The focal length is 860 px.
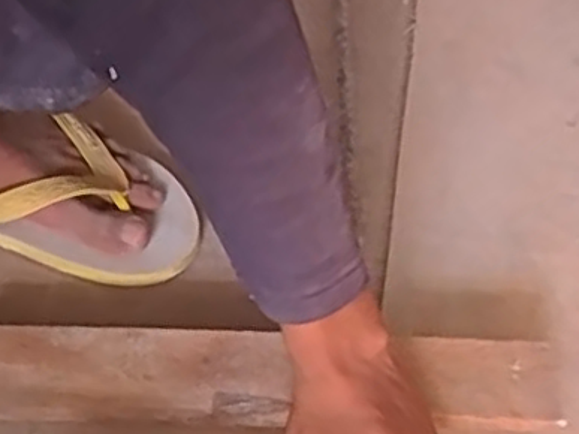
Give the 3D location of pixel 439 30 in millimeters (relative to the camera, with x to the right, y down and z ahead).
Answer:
(111, -142, 700)

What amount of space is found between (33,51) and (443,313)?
0.965 feet

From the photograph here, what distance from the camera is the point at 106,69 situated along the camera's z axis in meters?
0.39

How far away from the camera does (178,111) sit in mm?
376

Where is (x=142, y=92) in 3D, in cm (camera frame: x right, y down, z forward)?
(-6.5, -5.6, 38.4)

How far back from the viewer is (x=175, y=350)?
0.47 meters

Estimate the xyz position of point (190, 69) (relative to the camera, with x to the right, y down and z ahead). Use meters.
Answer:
(-0.041, -0.060, 0.356)

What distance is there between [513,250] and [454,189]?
0.06 metres

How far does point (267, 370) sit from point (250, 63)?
7.40 inches

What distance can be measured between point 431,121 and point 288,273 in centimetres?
27.8

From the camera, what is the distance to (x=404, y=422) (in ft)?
1.39

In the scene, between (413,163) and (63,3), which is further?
(413,163)

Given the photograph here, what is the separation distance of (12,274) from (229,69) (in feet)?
0.82

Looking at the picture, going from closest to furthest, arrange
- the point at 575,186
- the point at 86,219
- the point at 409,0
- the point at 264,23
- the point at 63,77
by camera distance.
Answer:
the point at 264,23
the point at 63,77
the point at 86,219
the point at 575,186
the point at 409,0

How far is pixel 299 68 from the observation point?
37.0 centimetres

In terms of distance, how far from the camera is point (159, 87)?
1.226 ft

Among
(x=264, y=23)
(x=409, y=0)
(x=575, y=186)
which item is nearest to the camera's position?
(x=264, y=23)

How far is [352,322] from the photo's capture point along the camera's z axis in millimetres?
415

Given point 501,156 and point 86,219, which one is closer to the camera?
point 86,219

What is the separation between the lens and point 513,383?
48.5 centimetres

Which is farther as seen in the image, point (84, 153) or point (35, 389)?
point (84, 153)

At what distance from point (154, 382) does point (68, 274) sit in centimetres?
10.9

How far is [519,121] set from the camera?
645 mm
